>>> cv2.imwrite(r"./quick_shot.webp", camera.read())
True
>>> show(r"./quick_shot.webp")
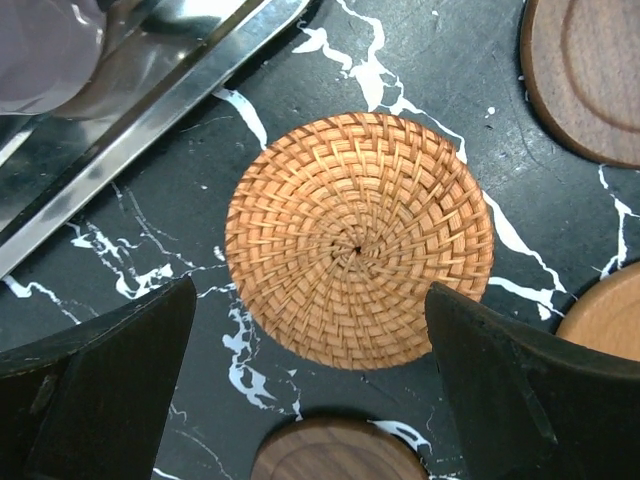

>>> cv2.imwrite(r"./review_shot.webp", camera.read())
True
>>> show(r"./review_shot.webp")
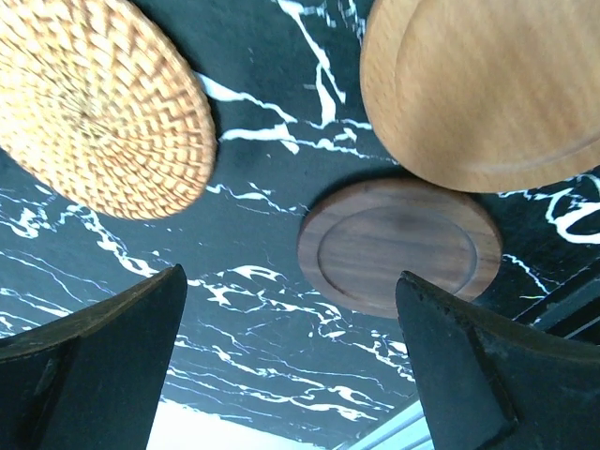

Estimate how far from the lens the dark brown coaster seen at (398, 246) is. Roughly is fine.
162 millimeters
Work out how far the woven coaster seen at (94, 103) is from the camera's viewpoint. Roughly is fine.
139 millimeters
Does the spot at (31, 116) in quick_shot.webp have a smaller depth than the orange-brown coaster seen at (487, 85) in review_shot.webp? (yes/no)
No
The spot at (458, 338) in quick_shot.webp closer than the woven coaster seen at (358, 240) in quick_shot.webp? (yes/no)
Yes
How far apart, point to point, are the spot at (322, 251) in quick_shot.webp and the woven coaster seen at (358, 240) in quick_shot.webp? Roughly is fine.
15 millimeters
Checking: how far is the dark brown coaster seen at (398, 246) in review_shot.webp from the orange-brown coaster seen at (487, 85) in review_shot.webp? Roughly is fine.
75 millimeters
